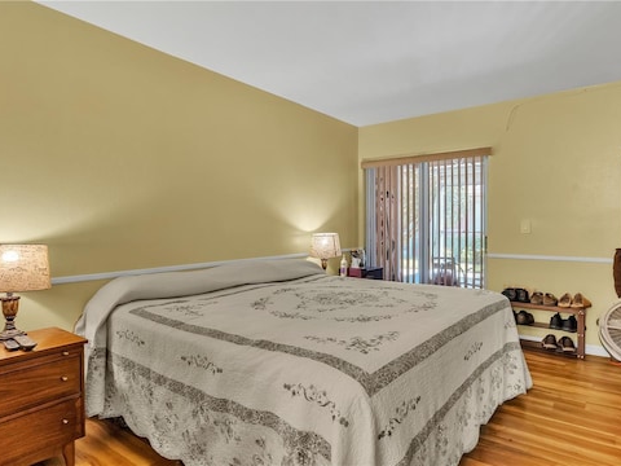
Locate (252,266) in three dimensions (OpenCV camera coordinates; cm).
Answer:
(-46, 27, 321)

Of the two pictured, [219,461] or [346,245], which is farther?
[346,245]

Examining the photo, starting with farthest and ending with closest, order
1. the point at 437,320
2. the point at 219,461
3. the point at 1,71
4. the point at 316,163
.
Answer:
the point at 316,163 → the point at 1,71 → the point at 437,320 → the point at 219,461

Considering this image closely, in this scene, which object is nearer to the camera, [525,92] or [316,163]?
[525,92]

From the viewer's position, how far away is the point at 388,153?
15.5 ft

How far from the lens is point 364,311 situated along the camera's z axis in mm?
2130

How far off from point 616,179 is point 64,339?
13.9 feet

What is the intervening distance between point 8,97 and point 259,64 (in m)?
1.60

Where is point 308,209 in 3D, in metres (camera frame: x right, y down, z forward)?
(-0.01, -0.26, 4.21)

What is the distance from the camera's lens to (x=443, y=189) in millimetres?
4238

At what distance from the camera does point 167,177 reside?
3.01 meters

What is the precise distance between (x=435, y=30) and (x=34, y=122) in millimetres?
2509

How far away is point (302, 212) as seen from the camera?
4.13 metres

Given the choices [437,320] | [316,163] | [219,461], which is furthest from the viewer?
[316,163]

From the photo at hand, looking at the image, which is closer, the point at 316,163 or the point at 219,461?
the point at 219,461

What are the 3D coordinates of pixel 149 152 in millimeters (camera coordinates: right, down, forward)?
(-1162, -589, 2903)

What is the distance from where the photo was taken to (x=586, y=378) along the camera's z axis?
2838mm

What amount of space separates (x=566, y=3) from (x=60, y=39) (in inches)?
119

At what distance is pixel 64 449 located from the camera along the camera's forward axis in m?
1.94

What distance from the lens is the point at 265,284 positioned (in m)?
3.12

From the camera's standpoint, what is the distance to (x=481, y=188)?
4005 millimetres

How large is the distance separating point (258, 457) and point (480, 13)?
2.58 metres

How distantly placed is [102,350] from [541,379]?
120 inches
